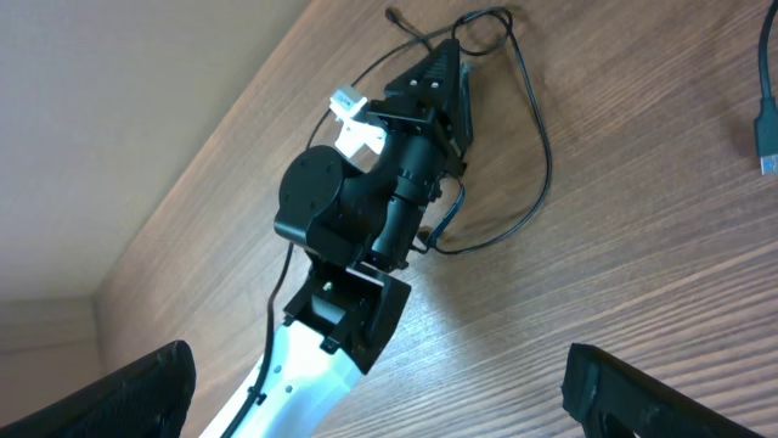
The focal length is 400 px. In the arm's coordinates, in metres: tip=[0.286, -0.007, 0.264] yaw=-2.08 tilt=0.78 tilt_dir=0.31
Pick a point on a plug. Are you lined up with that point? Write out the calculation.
Plug: at (766, 123)
Going straight down, the gripper lands at: (584, 282)
Offset right in the image ~ 0.110 m
Offset up in the image ~ 0.107 m
Image right, in the arm's axes = (cos(yaw), sin(yaw)) = (cos(-2.08), sin(-2.08)) = (-0.487, -0.873)
Image up, in the arm's axes = (-sin(yaw), cos(yaw)) = (0.873, -0.487)
Move = offset right * image right + offset up * image up = 0.110 * (-0.487, -0.873) + 0.107 * (0.873, -0.487) = (0.040, -0.148) m
Goal = tip + move = (0.286, -0.007) + (0.040, -0.148) = (0.326, -0.155) m
Distance to move = sqrt(0.040**2 + (-0.148)**2) = 0.153 m
Lined up (within 0.02 m)? 0.153 >= 0.02, so no
